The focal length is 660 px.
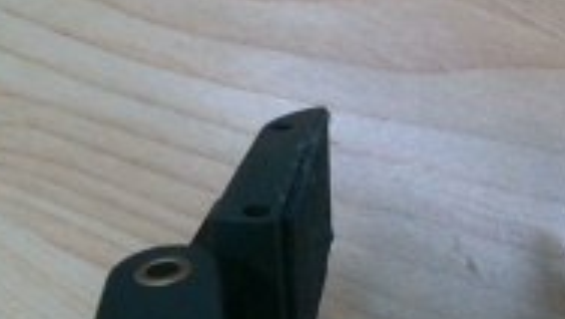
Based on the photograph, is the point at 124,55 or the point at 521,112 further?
the point at 124,55

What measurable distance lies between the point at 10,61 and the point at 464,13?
0.10 meters

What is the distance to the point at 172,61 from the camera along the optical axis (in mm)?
145

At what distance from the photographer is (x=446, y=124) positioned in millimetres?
126

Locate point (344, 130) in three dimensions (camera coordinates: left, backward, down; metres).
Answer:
(-0.013, -0.130, -0.006)

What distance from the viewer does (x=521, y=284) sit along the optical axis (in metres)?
0.11

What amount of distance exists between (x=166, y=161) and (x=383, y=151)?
4.2 centimetres

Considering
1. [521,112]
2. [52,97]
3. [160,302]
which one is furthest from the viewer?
[52,97]

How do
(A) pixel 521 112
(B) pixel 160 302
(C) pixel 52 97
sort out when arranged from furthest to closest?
(C) pixel 52 97, (A) pixel 521 112, (B) pixel 160 302

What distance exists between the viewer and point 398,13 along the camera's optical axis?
141mm

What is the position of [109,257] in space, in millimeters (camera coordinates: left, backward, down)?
(30, -126, 18)

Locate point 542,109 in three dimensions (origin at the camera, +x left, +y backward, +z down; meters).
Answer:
(-0.052, -0.123, -0.010)

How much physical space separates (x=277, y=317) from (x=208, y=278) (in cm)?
1.0

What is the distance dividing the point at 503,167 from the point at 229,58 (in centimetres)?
6.2

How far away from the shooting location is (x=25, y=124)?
144 mm

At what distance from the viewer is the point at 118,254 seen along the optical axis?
0.13m

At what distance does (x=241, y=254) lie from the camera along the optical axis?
7.3cm

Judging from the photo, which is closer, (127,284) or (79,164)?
(127,284)

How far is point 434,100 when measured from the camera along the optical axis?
129mm

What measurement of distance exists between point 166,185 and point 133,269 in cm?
6.0

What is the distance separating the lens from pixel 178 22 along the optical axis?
150 mm

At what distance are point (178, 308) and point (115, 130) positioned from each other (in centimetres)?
8.0

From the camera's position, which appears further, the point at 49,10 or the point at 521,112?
the point at 49,10
